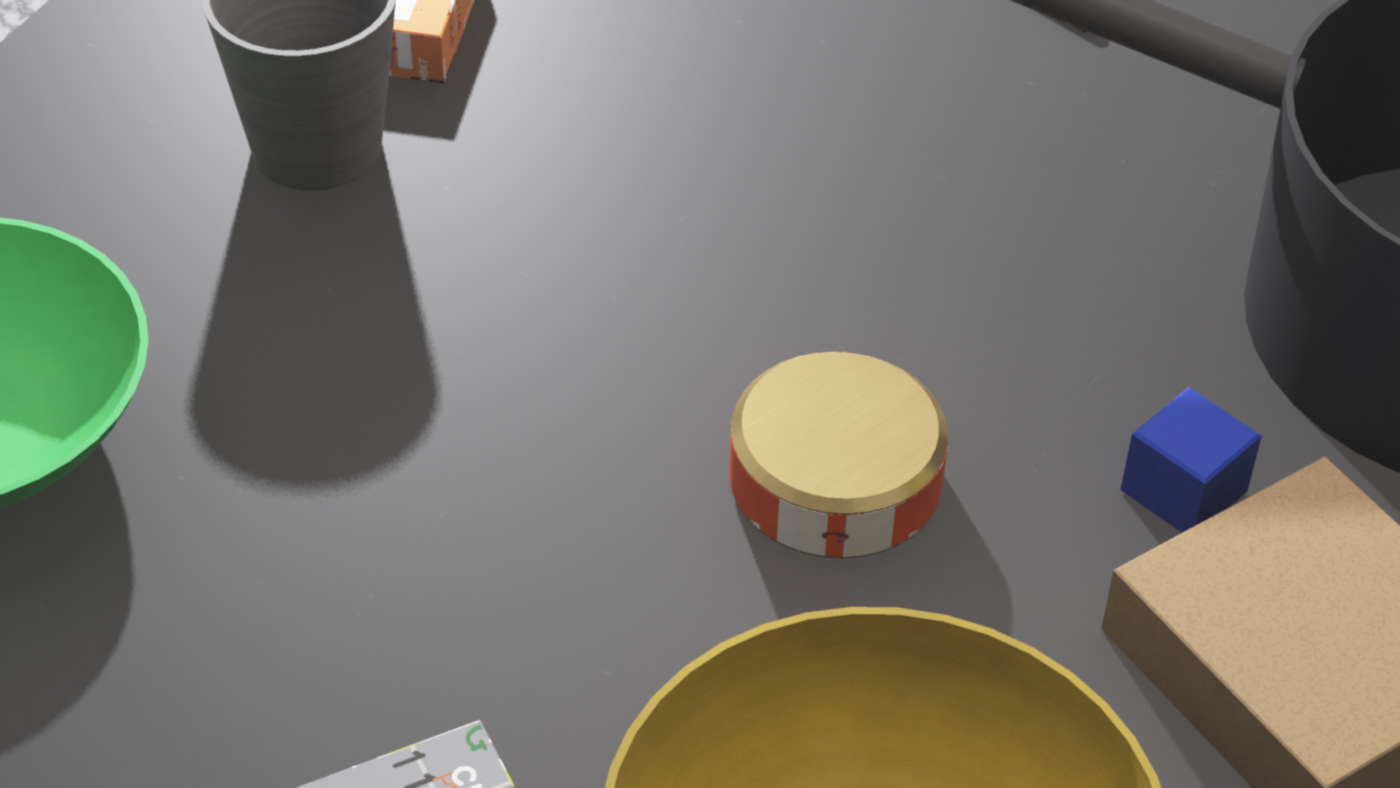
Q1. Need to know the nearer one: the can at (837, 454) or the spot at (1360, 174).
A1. The can at (837, 454).

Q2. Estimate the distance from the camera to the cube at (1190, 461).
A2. About 1.045 meters.

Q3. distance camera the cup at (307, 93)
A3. About 1.139 meters.

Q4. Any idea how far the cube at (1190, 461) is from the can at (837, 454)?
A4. About 0.136 meters.

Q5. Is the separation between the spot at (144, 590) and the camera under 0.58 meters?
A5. No.

